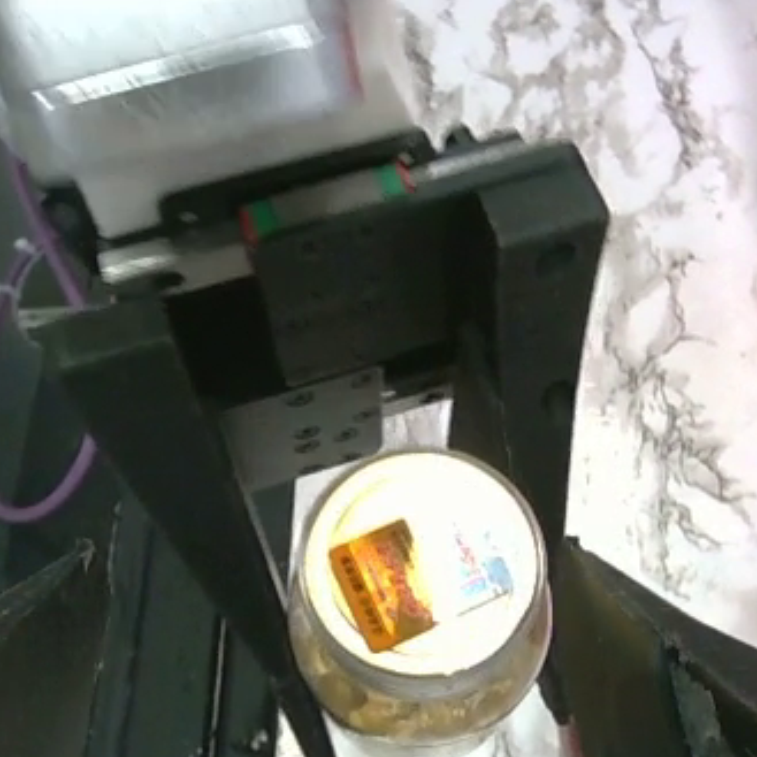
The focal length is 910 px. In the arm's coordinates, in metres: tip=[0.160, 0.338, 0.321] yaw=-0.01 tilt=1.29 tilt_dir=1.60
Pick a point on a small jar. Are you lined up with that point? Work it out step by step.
Small jar: pixel (417, 610)
Where the gripper would land if lowered straight down: (328, 575)
Error right in the image ≈ 0.014 m
Error up in the image ≈ -0.008 m
Image right, in the arm's axes = (cos(yaw), sin(yaw)) = (cos(-0.01), sin(-0.01)) = (1.000, -0.010)
Image up, in the arm's axes = (-sin(yaw), cos(yaw)) = (0.010, 1.000)
Move = error right * image right + error up * image up = 0.014 * (1.000, -0.010) + (-0.008) * (0.010, 1.000) = (0.014, -0.008) m
Goal = tip + move = (0.160, 0.338) + (0.014, -0.008) = (0.174, 0.330) m
Length of the move = sqrt(0.014^2 + (-0.008)^2) = 0.016 m
Lined up (within 0.02 m)? 0.016 < 0.02, so yes
